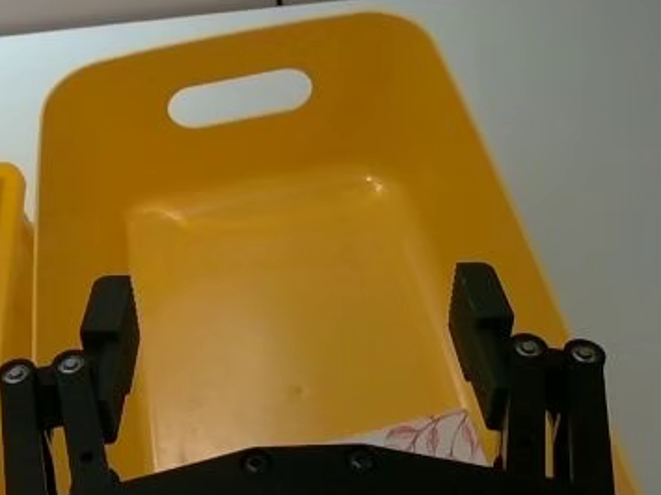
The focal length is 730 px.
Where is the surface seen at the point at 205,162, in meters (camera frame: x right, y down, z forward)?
(-0.078, -0.053, 0.451)

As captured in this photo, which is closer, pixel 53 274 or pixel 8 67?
pixel 53 274

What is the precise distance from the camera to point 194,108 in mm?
515

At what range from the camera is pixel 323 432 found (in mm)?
394

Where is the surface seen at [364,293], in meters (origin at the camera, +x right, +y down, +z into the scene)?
(0.019, 0.027, 0.440)

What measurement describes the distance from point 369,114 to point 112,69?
0.16 m

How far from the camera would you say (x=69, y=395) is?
0.15 m

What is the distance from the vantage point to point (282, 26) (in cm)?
38.7

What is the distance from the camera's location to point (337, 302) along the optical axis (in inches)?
17.17

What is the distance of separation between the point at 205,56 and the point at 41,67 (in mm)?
218

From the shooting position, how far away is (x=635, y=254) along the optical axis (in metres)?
0.47

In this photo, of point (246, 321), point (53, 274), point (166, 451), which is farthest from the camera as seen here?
point (246, 321)

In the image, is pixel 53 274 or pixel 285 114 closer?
pixel 53 274

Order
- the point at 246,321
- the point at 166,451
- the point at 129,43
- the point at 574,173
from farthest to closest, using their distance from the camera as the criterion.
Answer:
1. the point at 129,43
2. the point at 574,173
3. the point at 246,321
4. the point at 166,451

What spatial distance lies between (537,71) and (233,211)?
0.25 m

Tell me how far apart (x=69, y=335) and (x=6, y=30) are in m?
0.34

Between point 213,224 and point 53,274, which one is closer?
point 53,274

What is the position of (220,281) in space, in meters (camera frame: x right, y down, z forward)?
(-0.067, 0.021, 0.439)

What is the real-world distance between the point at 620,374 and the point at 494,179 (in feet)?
0.52

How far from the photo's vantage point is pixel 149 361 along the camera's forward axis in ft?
1.34

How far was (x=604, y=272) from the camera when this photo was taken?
0.46 metres

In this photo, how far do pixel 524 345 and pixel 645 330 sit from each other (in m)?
0.31

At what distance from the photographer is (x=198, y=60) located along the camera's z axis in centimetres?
38.9
